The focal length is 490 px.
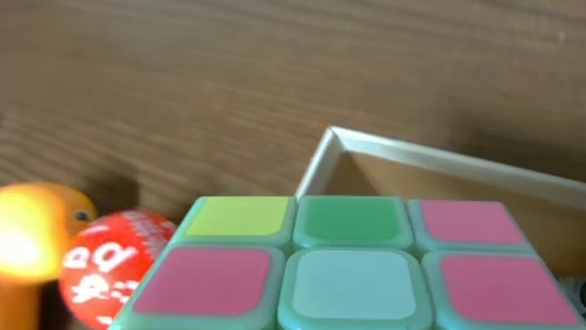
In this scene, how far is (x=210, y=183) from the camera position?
316mm

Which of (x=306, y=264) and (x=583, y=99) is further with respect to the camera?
(x=583, y=99)

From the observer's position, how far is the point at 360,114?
290 mm

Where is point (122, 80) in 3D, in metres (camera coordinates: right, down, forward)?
(-0.133, -0.067, 0.401)

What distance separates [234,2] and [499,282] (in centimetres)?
35.1

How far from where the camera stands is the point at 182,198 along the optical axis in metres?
0.32

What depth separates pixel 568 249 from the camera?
0.15 meters

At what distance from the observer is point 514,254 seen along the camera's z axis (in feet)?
0.27

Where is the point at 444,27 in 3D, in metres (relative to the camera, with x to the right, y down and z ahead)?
(0.094, -0.085, 0.290)

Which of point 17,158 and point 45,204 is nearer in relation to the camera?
point 45,204

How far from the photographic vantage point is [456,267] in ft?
0.26

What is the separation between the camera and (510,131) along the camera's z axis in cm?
24.4

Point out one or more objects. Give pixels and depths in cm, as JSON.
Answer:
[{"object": "pastel puzzle cube", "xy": [354, 306], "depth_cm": 7.2}]

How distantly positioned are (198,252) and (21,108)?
0.42m

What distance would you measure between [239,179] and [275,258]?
22.5 cm

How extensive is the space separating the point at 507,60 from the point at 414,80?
0.05m

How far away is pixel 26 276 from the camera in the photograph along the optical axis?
0.29 metres

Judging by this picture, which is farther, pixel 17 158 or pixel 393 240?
pixel 17 158
